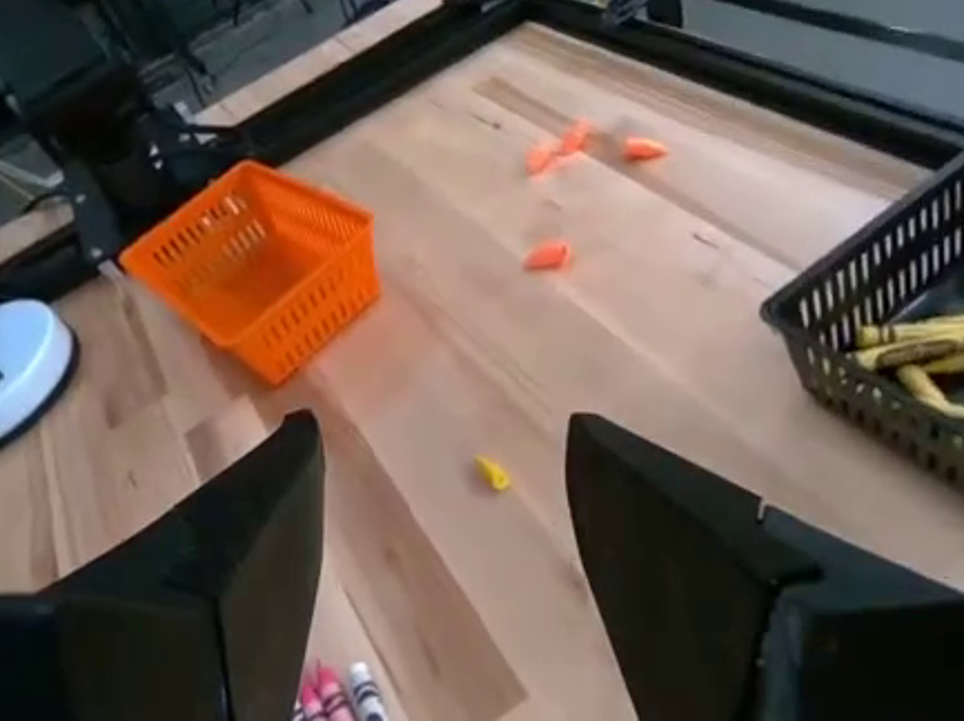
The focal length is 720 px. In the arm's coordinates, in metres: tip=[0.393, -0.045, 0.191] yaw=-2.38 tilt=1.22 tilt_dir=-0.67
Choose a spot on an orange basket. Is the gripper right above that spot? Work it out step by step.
Orange basket: pixel (257, 261)
Going straight down, the gripper lands: below the image
Gap right in the image ≈ -0.177 m
Gap up in the image ≈ 0.339 m
Image right, in the arm's axes = (cos(yaw), sin(yaw)) = (cos(-2.38), sin(-2.38)) = (-0.724, -0.690)
Image up, in the arm's axes = (-sin(yaw), cos(yaw)) = (0.690, -0.724)
Move = gap right · image right + gap up · image up = -0.177 · (-0.724, -0.690) + 0.339 · (0.690, -0.724) = (0.362, -0.123) m
Goal = tip + move = (0.393, -0.045) + (0.362, -0.123) = (0.755, -0.168) m
Distance to move = √(0.362² + (-0.123)²) = 0.382 m
Lined up (within 0.02 m)? 0.382 ≥ 0.02, so no
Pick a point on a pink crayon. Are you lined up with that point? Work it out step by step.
Pink crayon: pixel (326, 679)
Going straight down, the gripper lands: below the image
Gap right in the image ≈ -0.109 m
Gap up in the image ≈ 0.050 m
Image right, in the arm's axes = (cos(yaw), sin(yaw)) = (cos(-2.38), sin(-2.38)) = (-0.724, -0.690)
Image up, in the arm's axes = (-sin(yaw), cos(yaw)) = (0.690, -0.724)
Move = gap right · image right + gap up · image up = -0.109 · (-0.724, -0.690) + 0.050 · (0.690, -0.724) = (0.113, 0.039) m
Goal = tip + move = (0.393, -0.045) + (0.113, 0.039) = (0.506, -0.006) m
Distance to move = √(0.113² + 0.039²) = 0.120 m
Lined up (within 0.02 m)? 0.120 ≥ 0.02, so no
